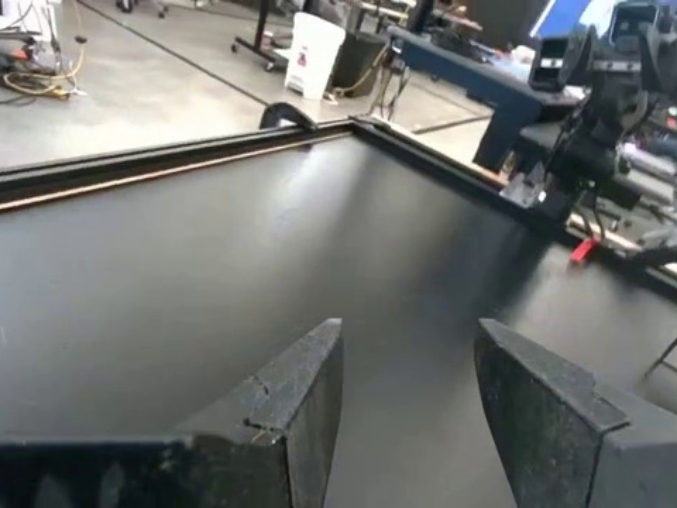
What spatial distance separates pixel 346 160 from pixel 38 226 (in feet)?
1.337

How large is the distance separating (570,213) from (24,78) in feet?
9.719

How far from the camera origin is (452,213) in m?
0.613

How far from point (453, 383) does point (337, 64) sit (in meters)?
3.869

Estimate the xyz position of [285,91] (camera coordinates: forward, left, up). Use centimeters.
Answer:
(386.2, 43.5, 135.8)

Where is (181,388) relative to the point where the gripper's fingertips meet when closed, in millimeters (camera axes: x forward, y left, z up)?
(162, 108, -58)

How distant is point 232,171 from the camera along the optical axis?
0.527m

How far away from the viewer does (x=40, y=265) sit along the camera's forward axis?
12.61 inches

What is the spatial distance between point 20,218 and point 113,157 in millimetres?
114

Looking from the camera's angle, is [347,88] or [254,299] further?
[347,88]

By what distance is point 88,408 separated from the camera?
0.246 metres

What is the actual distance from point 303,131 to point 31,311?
47.4 cm

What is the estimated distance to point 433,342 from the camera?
1.216 feet

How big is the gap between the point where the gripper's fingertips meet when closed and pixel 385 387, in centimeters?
21.9

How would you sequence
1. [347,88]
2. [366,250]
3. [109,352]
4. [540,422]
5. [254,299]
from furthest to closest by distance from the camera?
[347,88]
[366,250]
[254,299]
[109,352]
[540,422]

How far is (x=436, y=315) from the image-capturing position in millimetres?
402

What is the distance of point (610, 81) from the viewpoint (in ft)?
1.592

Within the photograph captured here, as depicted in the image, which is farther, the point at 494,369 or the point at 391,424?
the point at 391,424

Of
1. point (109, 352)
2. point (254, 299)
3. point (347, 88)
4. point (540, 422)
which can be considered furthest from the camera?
point (347, 88)

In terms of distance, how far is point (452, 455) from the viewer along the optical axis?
0.283 m

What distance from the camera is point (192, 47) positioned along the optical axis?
416.7cm

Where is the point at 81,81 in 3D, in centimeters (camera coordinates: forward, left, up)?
(281.9, 152.7, 102.8)

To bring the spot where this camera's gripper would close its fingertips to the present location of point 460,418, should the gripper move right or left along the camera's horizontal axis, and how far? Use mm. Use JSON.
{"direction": "right", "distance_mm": 67}

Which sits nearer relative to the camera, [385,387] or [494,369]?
[494,369]

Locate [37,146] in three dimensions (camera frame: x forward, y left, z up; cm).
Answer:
(209.3, 132.1, 47.4)

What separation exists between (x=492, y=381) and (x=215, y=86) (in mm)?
3715

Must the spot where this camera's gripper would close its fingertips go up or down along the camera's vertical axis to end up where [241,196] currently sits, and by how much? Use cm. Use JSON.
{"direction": "up", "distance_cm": 7.9}
